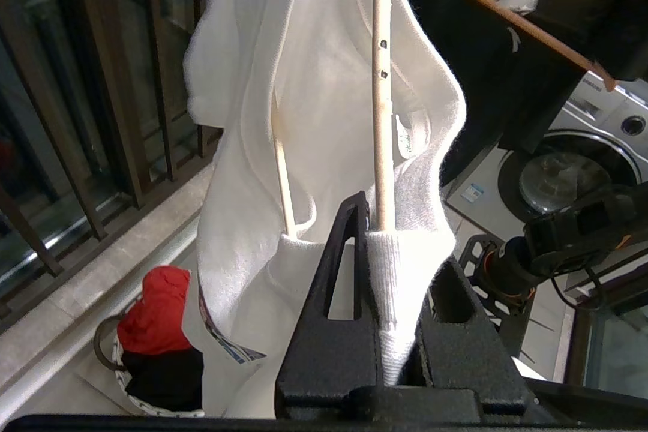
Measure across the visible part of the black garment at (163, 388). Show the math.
Actual size ≈ 11.5 cm
Endpoints: (162, 354), (165, 408)
Size in the image = √((165 - 162)² + (408 - 354)²) = 54 px
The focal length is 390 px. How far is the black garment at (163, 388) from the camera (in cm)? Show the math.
Distance = focal length × actual size / size in the image = 390 × 11.5 / 54 = 83.1 cm
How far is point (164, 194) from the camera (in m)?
1.09
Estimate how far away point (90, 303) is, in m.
0.89
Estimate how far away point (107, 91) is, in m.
0.77
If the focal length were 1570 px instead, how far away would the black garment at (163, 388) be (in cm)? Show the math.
Distance = focal length × actual size / size in the image = 1570 × 11.5 / 54 = 334.4 cm
